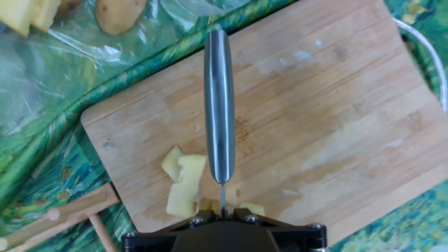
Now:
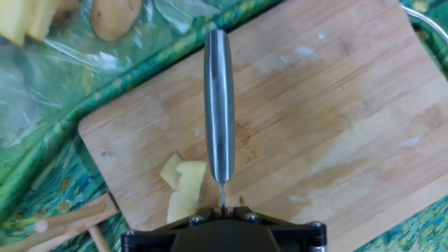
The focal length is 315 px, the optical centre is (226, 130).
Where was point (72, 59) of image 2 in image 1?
[75, 50]
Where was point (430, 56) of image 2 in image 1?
[415, 65]
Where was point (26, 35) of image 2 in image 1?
[31, 25]
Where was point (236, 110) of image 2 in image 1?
[236, 108]
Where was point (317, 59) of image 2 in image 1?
[313, 63]
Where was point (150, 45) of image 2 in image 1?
[154, 41]
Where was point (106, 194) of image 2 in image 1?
[108, 184]
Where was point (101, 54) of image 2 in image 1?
[105, 47]
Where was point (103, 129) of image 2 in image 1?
[107, 121]
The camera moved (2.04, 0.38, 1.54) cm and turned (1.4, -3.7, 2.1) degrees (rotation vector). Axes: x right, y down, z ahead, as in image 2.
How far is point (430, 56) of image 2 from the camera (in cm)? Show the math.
In image 1: (415, 65)
Lens distortion: small
With the camera's turn undone = (415, 65) rotated by (-1.4, 3.7, -2.1) degrees = (440, 63)
Shift in x = 440 - 430 = 10 px
Pixels from centre = 440 - 226 = 214 px
Depth = (focal length * move right - pixels from centre * move ahead) / shift = (315 * 2.04 - 214 * 1.54) / 10 = (642.6 - 329.56) / 10 = 313.04 / 10 = 31.3 cm
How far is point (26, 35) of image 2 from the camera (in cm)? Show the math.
In image 1: (31, 25)
Lens distortion: small
With the camera's turn undone = (31, 25) rotated by (-1.4, 3.7, -2.1) degrees = (56, 44)
Shift in x = 56 - 26 = 30 px
Pixels from centre = 56 - 226 = -170 px
Depth = (focal length * move right - pixels from centre * move ahead) / shift = (315 * 2.04 - (-170) * 1.54) / 30 = (642.6 - (-261.8)) / 30 = 904.4 / 30 = 30.1 cm
